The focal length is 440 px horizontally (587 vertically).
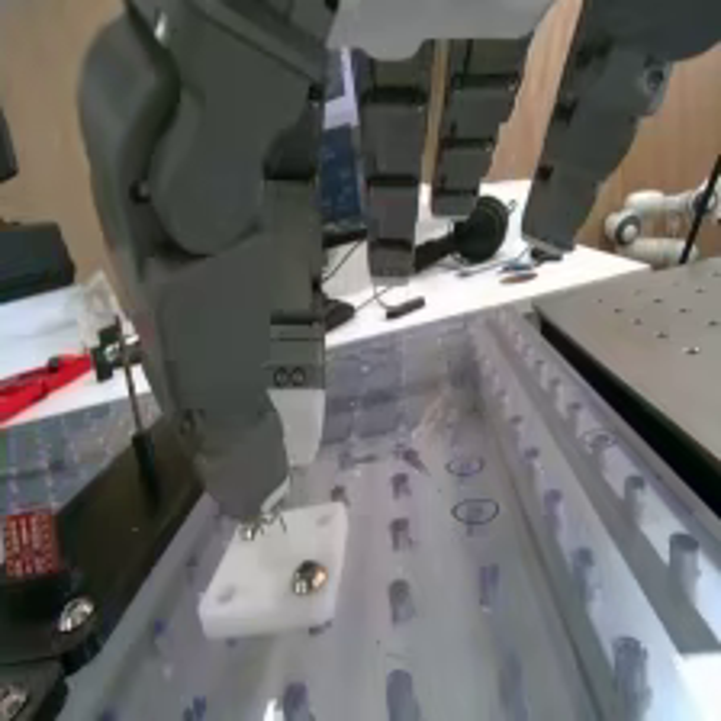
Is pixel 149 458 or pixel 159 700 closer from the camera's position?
pixel 159 700

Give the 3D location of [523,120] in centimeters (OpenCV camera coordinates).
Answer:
(80.4, -91.5, 223.4)

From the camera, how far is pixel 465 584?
120 mm

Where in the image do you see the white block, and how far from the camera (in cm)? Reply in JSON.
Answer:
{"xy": [243, 600], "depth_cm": 12.3}

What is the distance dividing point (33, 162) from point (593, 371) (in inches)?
128.72

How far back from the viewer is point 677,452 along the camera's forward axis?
15.9 cm

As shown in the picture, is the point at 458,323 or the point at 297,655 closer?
the point at 297,655

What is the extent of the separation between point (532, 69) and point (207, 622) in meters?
2.50

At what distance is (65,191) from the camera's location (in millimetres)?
2612

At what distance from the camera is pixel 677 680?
3.44 inches

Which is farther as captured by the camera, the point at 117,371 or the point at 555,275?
the point at 117,371

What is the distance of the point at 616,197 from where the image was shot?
2338 millimetres

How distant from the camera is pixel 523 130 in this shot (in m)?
2.24

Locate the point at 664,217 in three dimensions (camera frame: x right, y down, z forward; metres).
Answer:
(1.509, -0.538, 2.202)

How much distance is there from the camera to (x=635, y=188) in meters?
2.33

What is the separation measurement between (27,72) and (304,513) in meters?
3.29

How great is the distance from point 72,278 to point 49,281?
0.07m

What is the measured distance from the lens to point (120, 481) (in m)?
0.21
